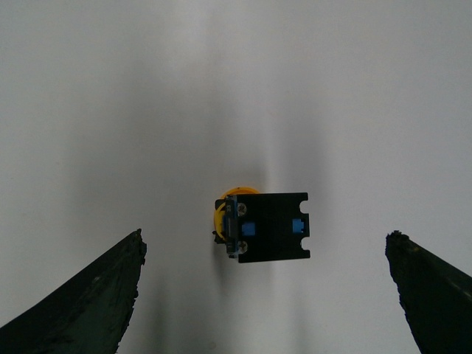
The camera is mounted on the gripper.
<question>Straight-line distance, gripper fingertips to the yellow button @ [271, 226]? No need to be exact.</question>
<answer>2 cm</answer>
